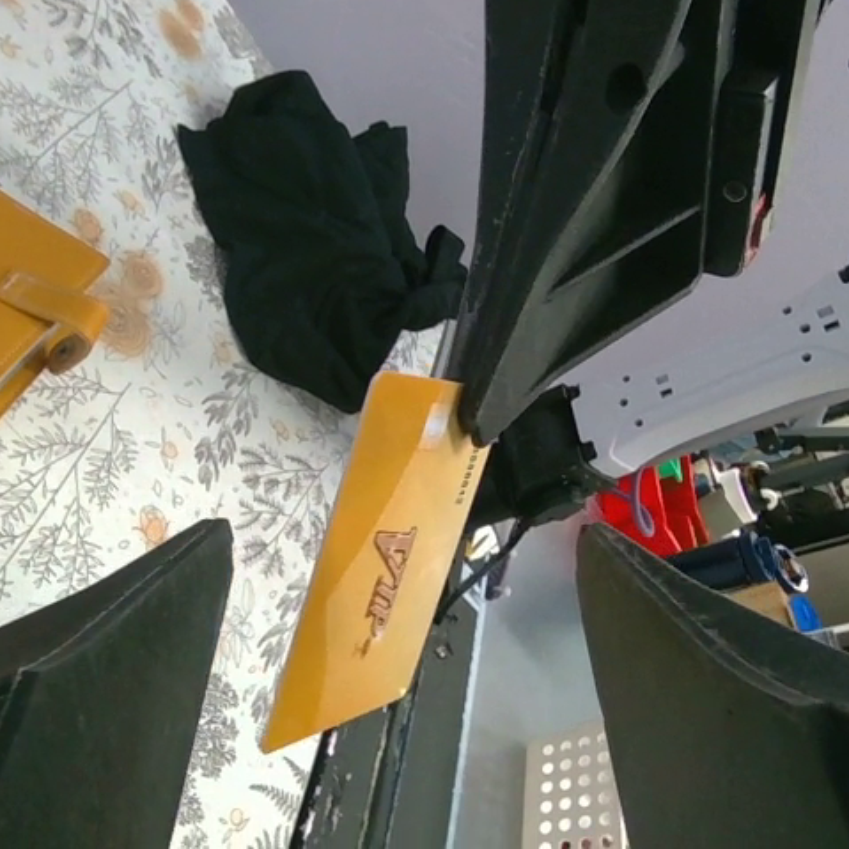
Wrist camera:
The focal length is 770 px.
[request] Where in the image can you see an orange card? Not visible? Then just say can't see it.
[reply] (383,562)
